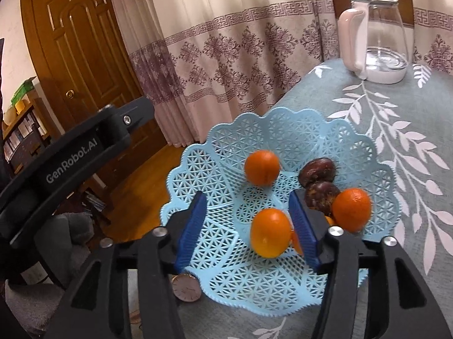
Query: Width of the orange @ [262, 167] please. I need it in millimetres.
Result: 40 millimetres
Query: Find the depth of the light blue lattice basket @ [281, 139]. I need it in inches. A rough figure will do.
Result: 9 inches
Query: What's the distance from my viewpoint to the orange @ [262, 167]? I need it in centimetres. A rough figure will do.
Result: 20 centimetres
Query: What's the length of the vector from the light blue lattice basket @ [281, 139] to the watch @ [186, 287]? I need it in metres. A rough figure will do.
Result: 0.20 metres
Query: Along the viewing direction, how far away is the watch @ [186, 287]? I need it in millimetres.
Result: 140 millimetres
